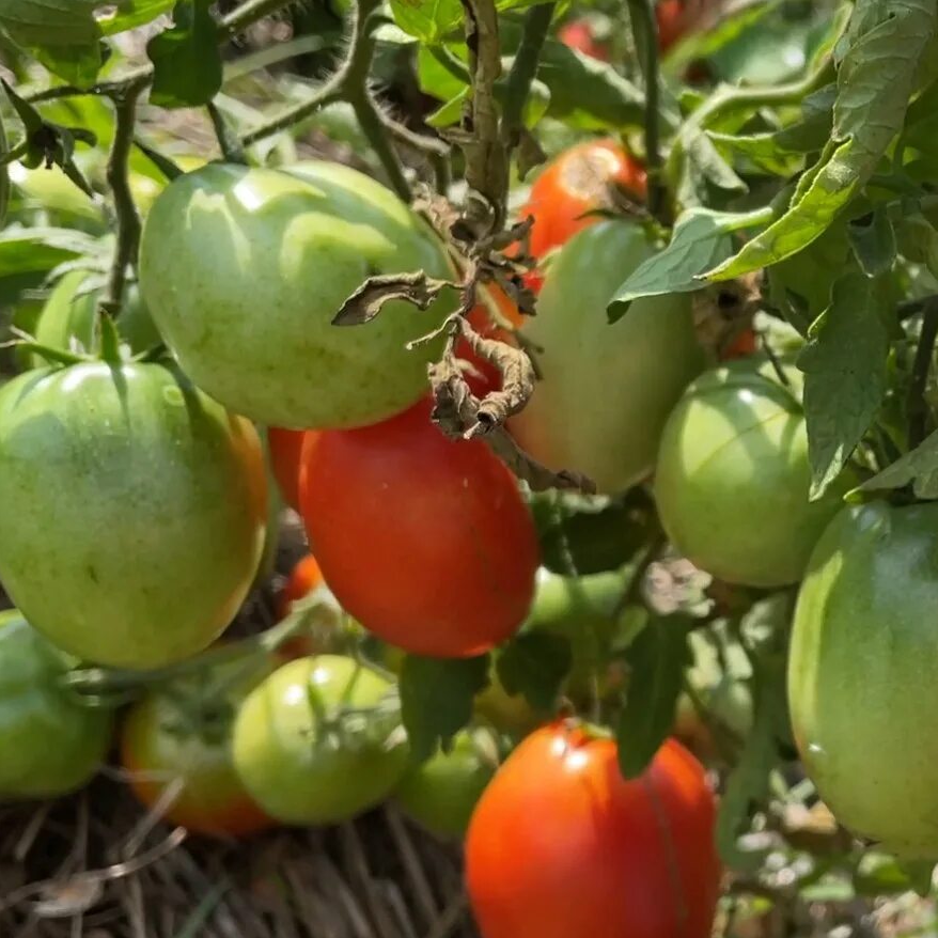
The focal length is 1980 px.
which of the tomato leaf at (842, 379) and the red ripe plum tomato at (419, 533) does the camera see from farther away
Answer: The red ripe plum tomato
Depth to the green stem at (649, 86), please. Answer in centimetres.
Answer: 47.2 cm
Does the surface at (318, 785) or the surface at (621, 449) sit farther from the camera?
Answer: The surface at (318, 785)
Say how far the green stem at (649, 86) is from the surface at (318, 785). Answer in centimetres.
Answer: 21.3 cm
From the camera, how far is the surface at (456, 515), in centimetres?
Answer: 43.7 cm
